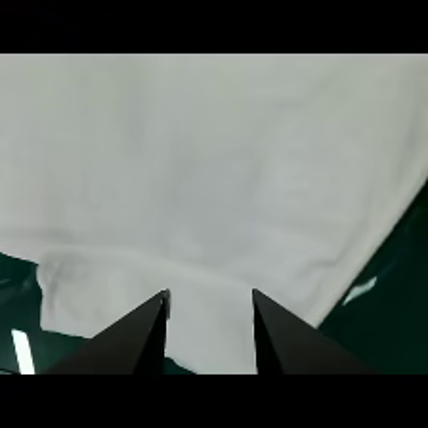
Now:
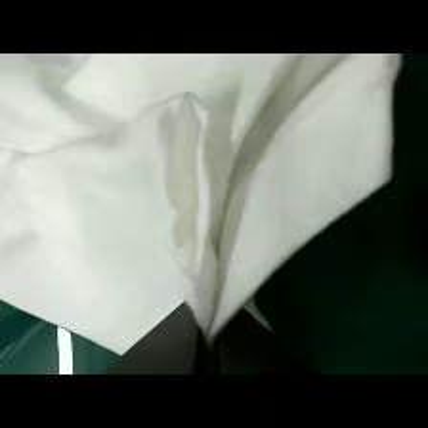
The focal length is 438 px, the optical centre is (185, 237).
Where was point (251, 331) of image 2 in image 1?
on the gripper
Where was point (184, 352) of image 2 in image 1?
on the gripper
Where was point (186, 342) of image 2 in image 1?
on the gripper
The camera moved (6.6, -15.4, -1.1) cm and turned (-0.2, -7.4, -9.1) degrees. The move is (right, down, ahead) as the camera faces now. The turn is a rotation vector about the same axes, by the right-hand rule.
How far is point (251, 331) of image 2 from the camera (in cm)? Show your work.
Same point in image 1: it moves with the camera, so can't triangulate
Depth ≈ 12.5 cm
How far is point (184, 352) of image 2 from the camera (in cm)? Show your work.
Same point in image 1: it moves with the camera, so can't triangulate
Depth ≈ 11.4 cm
